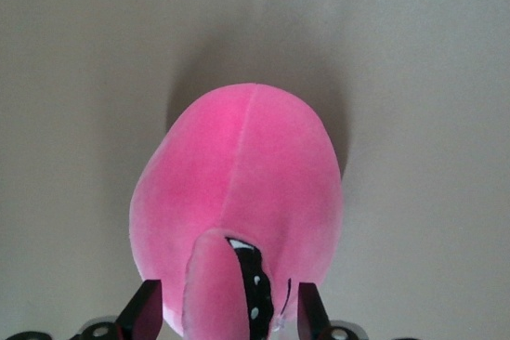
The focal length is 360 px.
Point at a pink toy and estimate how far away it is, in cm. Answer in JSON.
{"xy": [235, 215], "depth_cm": 15.8}
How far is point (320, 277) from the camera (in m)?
0.191
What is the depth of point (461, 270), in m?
0.288
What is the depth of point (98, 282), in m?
0.404
